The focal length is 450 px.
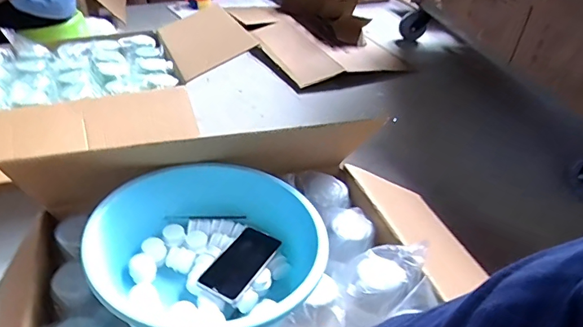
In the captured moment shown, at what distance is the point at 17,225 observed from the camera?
3.606ft

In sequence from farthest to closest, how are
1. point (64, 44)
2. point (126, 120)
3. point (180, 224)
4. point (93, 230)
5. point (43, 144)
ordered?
point (64, 44) > point (126, 120) > point (43, 144) > point (180, 224) > point (93, 230)

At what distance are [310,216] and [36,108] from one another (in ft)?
3.09

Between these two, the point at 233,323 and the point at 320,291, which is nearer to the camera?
the point at 233,323

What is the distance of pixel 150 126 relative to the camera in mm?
1289

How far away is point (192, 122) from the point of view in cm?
136.5

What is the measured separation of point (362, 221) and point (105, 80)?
0.99 meters

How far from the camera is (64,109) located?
126.3cm

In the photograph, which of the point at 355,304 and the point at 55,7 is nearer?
the point at 355,304

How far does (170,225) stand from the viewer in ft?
2.64

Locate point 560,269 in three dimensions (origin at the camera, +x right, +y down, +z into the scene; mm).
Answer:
(120, 49, 212)

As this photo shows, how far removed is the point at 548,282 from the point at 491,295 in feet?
0.13

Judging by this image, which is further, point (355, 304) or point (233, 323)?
point (355, 304)

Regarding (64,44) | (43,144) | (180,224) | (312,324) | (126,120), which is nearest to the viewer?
(312,324)

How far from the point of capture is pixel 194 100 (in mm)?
2155

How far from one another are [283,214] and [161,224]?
8.84 inches

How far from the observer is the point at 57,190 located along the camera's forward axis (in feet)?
2.55

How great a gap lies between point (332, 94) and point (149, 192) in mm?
1651

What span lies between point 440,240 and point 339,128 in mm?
430

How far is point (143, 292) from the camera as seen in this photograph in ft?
2.24

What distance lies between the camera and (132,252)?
76.0 centimetres

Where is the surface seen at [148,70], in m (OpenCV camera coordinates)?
(-0.494, -0.319, 1.550)

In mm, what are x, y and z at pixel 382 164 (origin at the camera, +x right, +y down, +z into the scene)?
(358, 10, 1855)
